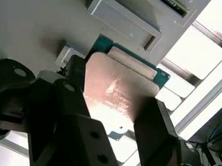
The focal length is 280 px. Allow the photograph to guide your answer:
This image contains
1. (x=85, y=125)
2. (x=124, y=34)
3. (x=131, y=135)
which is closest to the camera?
(x=85, y=125)

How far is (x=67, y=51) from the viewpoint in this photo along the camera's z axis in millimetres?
215

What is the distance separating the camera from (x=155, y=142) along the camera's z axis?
0.131m

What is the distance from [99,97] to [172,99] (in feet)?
0.426

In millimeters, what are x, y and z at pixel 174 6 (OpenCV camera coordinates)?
(42, -51, 194)

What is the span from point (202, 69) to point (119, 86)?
0.416 feet

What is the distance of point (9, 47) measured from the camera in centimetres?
22.3

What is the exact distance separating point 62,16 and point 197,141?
1.268 m

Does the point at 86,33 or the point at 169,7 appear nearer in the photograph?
the point at 169,7

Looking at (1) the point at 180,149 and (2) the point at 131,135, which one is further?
(2) the point at 131,135

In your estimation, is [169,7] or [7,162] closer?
[169,7]

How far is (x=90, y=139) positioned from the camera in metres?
0.081

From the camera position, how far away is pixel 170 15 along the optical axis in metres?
0.196

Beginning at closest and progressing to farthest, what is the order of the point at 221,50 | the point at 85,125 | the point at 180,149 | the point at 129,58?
the point at 85,125, the point at 180,149, the point at 129,58, the point at 221,50

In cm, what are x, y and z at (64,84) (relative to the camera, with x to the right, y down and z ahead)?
(-1.9, 0.1, 11.0)

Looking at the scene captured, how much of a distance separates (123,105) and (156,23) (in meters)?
0.090

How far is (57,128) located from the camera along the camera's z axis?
0.089 m

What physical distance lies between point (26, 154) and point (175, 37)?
7.50 inches

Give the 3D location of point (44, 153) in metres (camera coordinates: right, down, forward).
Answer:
(-0.023, 0.025, 0.093)

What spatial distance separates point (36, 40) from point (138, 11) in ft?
0.269

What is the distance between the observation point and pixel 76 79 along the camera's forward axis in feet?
0.404

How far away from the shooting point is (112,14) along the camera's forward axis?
206 mm

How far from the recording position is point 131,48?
0.734 ft
